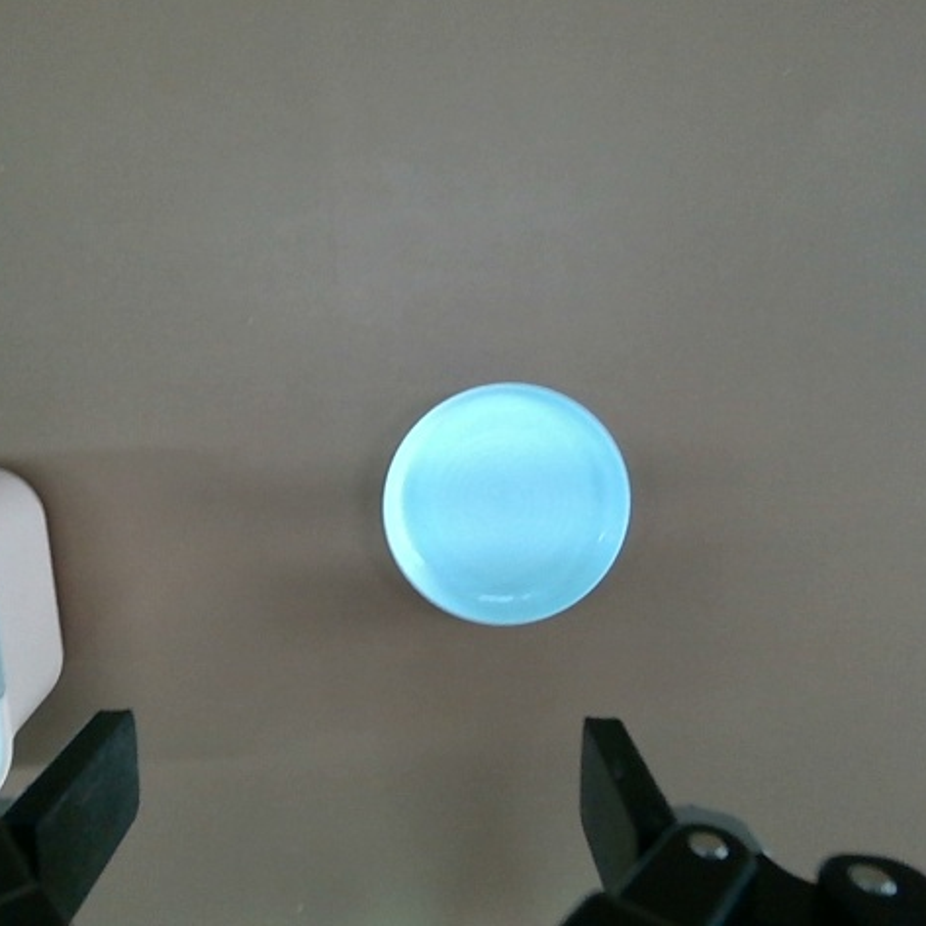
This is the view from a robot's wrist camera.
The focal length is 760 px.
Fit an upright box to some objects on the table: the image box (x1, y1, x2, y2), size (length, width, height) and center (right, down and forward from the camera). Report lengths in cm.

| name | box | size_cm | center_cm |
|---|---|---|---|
| light blue round lid | [384, 384, 630, 625] | [18.1, 17.7, 1.5] | [3.3, 3.3, 58.1] |

